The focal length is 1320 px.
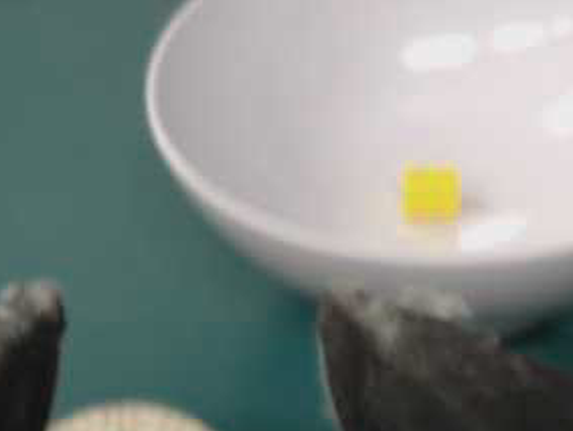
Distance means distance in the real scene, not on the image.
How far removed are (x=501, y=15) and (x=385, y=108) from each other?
0.142 ft

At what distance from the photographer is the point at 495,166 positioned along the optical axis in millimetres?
391

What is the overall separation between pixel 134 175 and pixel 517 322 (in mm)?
166

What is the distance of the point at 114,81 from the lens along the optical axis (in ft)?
1.565

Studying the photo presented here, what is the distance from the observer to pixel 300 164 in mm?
389

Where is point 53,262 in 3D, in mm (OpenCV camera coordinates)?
(-72, 14, 403)

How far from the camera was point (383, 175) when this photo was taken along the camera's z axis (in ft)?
1.304

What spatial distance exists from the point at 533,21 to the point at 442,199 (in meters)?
0.072

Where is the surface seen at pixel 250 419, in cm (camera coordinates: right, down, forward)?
(-1.0, 5.4, 34.8)

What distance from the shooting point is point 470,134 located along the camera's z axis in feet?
1.314

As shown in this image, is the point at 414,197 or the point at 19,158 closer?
the point at 414,197

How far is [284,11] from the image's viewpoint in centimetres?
39.3

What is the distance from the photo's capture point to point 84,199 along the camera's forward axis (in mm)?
425

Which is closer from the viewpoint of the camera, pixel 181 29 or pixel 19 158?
pixel 181 29

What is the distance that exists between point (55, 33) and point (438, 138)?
17.5 centimetres

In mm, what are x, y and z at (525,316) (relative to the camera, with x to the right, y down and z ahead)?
(54, 23, 304)

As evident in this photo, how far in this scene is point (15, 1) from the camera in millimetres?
523

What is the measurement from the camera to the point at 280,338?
0.370 meters

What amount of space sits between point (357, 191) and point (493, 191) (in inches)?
1.53

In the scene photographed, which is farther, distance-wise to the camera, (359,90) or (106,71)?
(106,71)

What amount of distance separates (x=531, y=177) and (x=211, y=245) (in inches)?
3.79
